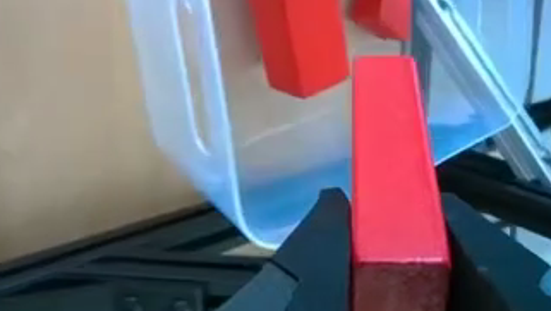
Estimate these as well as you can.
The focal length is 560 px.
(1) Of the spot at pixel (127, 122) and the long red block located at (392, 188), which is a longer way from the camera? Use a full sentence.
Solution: Of the two, the spot at pixel (127, 122) and the long red block located at (392, 188), the farther is the spot at pixel (127, 122).
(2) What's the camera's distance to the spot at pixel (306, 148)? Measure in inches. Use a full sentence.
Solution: The spot at pixel (306, 148) has a depth from the camera of 12.6 in.
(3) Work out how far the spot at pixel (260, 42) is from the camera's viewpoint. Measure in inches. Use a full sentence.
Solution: Seen from the camera, the spot at pixel (260, 42) lies at a depth of 10.0 in.
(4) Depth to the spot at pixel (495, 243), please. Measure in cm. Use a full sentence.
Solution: The spot at pixel (495, 243) is at a depth of 7.7 cm.
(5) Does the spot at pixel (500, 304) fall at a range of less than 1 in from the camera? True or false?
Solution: False.
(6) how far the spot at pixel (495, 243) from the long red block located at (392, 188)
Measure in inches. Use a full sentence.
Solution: Going straight from the spot at pixel (495, 243) to the long red block located at (392, 188) covers 0.8 in.
